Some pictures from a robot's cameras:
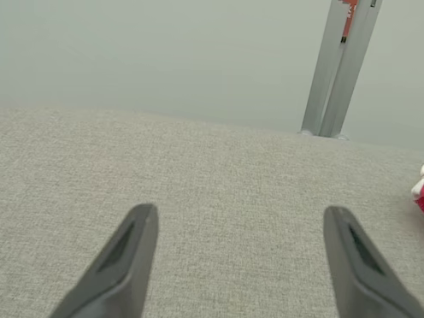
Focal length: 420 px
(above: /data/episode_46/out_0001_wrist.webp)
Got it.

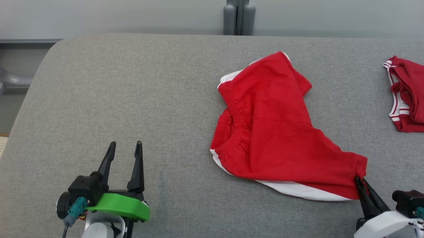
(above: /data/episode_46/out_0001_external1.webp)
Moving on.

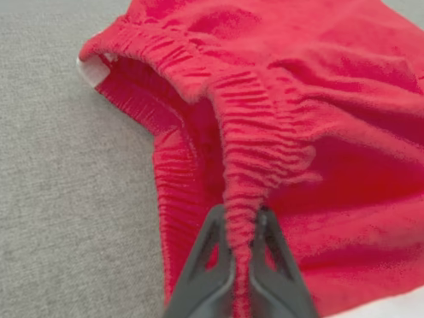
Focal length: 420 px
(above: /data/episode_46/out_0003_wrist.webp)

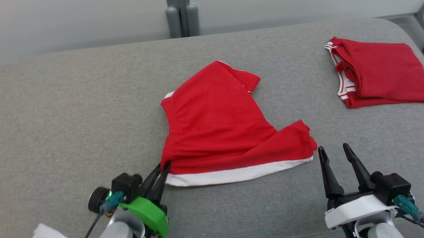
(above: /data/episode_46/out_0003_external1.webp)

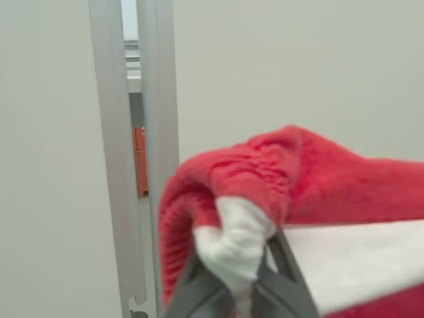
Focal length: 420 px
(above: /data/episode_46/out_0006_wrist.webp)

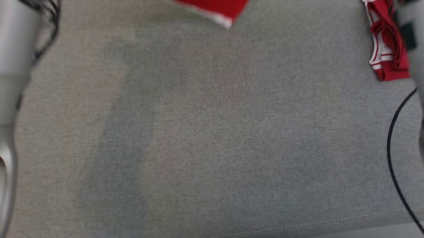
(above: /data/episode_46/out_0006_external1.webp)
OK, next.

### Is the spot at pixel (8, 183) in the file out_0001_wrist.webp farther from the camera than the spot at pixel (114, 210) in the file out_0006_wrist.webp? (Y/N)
N

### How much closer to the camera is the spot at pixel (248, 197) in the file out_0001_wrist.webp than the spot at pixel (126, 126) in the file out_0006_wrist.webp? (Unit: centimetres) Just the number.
13.0

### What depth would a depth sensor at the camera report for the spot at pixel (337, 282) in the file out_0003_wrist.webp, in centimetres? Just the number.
13.9

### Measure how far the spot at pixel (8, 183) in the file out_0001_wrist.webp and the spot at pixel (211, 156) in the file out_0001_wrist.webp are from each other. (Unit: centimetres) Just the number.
16.4

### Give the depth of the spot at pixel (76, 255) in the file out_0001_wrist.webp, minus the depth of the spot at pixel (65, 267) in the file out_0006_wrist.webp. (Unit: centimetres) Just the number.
-20.3

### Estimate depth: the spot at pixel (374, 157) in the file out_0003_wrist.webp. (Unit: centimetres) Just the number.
15.4

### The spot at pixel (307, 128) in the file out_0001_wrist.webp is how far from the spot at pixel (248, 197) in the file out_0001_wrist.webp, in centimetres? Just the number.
49.6

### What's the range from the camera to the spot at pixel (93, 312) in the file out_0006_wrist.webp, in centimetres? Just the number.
47.6

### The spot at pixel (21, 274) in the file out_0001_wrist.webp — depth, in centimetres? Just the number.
23.5

